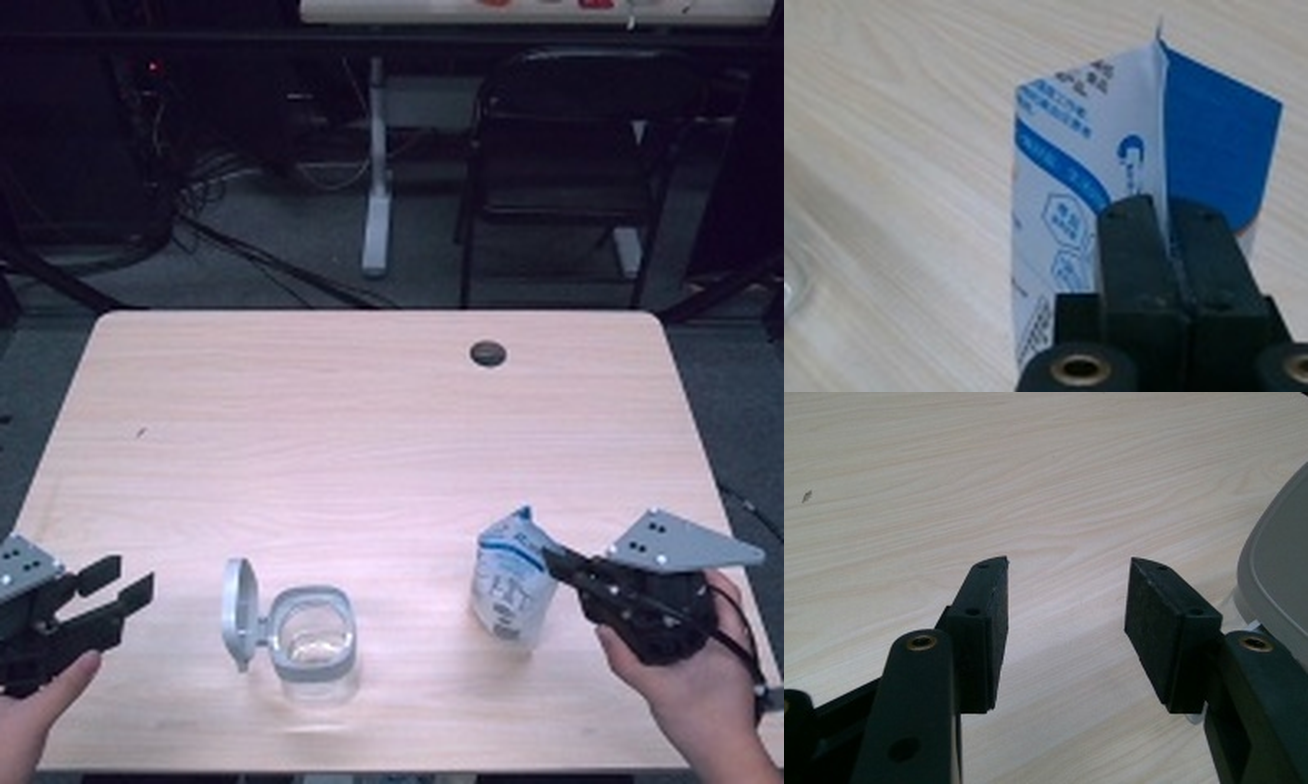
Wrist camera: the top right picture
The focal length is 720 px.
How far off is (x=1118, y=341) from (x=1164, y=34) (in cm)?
37.6

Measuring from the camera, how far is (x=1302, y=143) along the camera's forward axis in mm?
363

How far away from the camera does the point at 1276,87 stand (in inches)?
15.55

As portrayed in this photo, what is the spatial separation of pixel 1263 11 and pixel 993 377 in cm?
29.5

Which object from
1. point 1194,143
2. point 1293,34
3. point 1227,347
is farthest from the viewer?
point 1293,34

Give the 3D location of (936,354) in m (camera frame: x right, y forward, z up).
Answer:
(-0.043, 0.289, -0.063)

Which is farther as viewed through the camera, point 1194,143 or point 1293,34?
point 1293,34

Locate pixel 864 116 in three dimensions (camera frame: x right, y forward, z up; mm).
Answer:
(-95, 388, 42)

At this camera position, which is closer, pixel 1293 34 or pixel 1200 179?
pixel 1200 179

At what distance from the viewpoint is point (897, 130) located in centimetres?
37.9

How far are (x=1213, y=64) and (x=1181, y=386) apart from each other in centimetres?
35.4

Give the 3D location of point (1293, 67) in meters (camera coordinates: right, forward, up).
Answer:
(0.143, 0.405, 0.074)

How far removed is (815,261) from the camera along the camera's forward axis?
324 millimetres

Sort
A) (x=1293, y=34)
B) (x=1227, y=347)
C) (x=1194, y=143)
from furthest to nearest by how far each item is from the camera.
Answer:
1. (x=1293, y=34)
2. (x=1194, y=143)
3. (x=1227, y=347)

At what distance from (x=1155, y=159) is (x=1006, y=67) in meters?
0.31

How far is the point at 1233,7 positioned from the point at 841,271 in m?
0.29

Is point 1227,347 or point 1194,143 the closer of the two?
point 1227,347

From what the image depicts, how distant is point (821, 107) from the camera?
395mm

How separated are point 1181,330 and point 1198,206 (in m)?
0.04

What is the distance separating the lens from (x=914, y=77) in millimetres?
409

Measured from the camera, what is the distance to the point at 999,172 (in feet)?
1.17

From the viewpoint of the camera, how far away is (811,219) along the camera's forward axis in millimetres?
340

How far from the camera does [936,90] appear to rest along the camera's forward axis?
40.1 centimetres
